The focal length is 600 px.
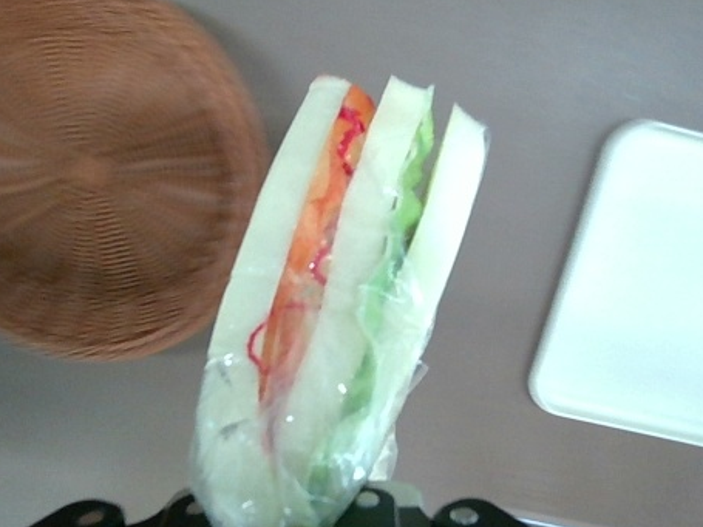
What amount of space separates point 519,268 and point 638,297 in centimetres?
10.4

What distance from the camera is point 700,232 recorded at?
47.0 cm

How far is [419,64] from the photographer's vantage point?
0.457 m

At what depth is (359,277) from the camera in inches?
4.74

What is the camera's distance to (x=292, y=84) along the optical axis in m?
0.469

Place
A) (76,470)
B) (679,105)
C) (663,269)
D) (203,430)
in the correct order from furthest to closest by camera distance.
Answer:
(76,470) > (663,269) > (679,105) > (203,430)

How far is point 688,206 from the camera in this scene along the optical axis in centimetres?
46.5

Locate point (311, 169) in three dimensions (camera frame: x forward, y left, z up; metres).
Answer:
(0.131, 0.009, 0.020)

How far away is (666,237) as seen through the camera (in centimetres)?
47.3

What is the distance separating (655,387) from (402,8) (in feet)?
1.261

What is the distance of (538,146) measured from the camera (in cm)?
46.6

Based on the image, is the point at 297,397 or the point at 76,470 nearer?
the point at 297,397

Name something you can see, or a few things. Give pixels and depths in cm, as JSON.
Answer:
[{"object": "wrapped sandwich", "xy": [337, 334], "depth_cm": 11.6}]

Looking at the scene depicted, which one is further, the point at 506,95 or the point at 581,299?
the point at 581,299

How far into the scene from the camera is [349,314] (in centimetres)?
11.8

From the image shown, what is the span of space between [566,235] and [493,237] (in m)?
0.060

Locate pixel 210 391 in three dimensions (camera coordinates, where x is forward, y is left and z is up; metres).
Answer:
(0.113, 0.026, -0.024)

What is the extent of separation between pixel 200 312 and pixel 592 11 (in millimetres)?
379
